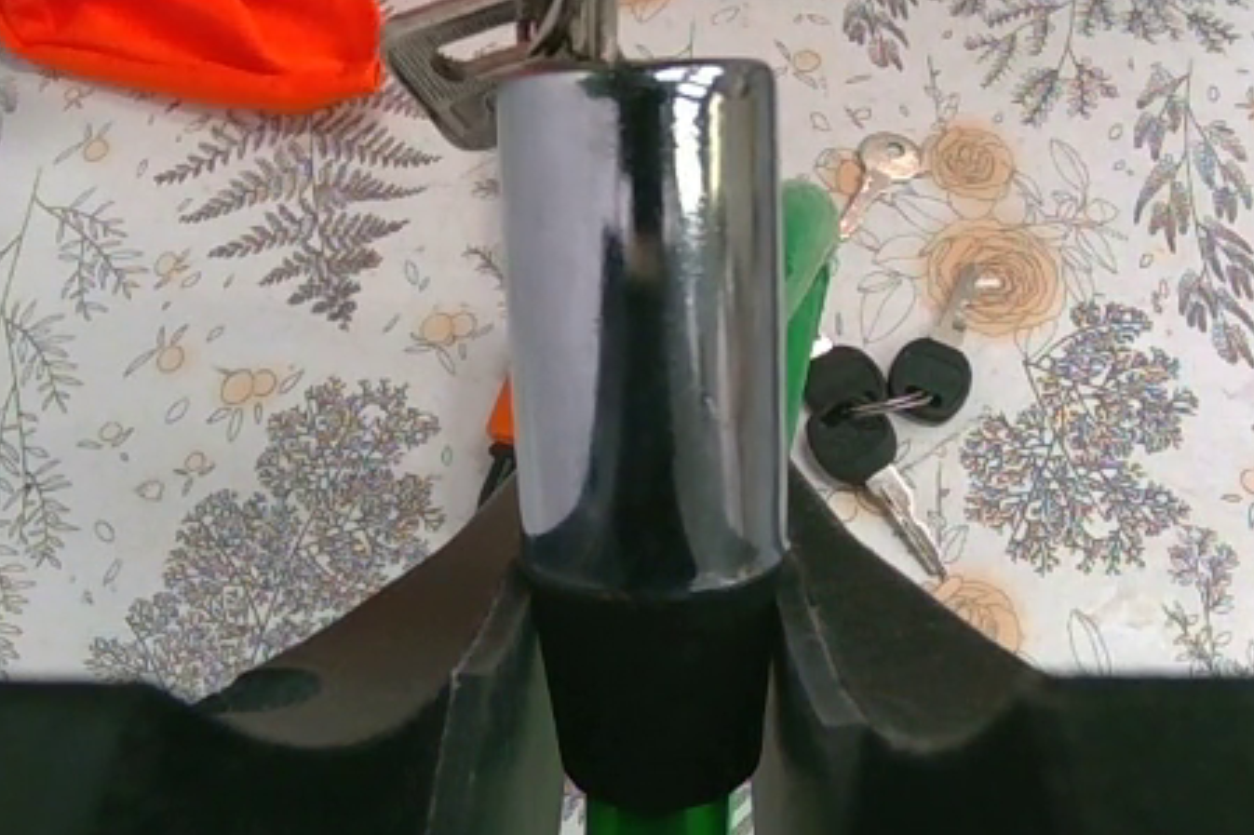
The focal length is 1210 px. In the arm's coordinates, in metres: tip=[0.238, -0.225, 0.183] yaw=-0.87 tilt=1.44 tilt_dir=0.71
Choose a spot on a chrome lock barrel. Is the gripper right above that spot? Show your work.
Chrome lock barrel: pixel (632, 336)
Going straight down, the gripper lands at: (664, 456)
Offset right in the picture ≈ 0.002 m
Offset up in the picture ≈ -0.020 m, ignoring height (the point only appears above the landing spot because of the viewpoint)
Picture right, in the arm's axes = (cos(yaw), sin(yaw)) = (cos(-0.87), sin(-0.87)) = (0.645, -0.764)
Picture up, in the arm's axes = (-sin(yaw), cos(yaw)) = (0.764, 0.645)
Move = offset right × picture right + offset up × picture up = 0.002 × (0.645, -0.764) + (-0.020) × (0.764, 0.645) = (-0.014, -0.014) m
Goal = tip + move = (0.238, -0.225) + (-0.014, -0.014) = (0.224, -0.239) m
Distance to move = √((-0.014)² + (-0.014)²) = 0.01980 m
Lined up (within 0.02 m)? 0.01980 < 0.02, so yes
